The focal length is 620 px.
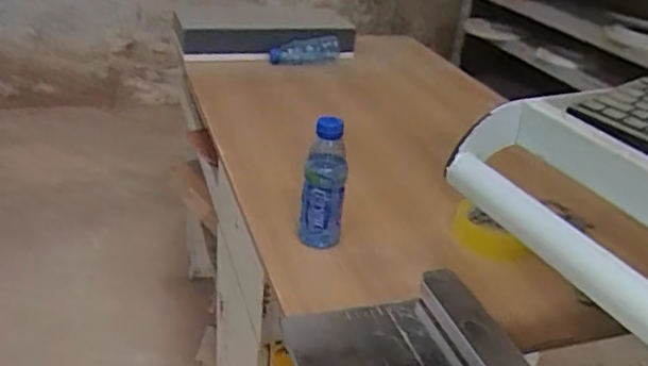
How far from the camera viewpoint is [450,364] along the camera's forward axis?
0.67 metres

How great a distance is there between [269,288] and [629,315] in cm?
65.0

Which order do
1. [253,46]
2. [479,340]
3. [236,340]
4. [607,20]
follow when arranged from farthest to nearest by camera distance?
[607,20] > [253,46] > [236,340] > [479,340]

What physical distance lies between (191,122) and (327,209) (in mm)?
1060

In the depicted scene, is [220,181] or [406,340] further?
[220,181]

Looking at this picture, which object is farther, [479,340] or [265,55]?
[265,55]

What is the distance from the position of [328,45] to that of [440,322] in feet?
5.15

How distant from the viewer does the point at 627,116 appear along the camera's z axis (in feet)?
1.92

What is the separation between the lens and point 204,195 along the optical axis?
2027 mm

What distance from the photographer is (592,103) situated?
0.62m

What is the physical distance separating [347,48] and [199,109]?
23.80 inches

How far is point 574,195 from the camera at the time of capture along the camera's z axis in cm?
74.2

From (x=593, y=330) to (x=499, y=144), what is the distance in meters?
0.39

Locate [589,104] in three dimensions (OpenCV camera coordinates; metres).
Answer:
(0.265, -0.078, 0.621)

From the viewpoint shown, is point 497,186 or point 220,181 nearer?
point 497,186

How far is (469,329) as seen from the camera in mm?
694

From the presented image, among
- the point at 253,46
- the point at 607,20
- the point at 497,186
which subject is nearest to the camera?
the point at 497,186

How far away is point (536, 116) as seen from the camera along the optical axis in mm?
608

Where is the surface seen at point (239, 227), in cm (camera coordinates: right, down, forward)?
(-16.1, 8.4, 118.7)

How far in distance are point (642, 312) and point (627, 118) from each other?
21.4 cm

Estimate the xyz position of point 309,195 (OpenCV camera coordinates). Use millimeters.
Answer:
(-23, 19, 975)

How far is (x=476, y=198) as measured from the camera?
0.62m

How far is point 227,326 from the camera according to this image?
1.43 meters
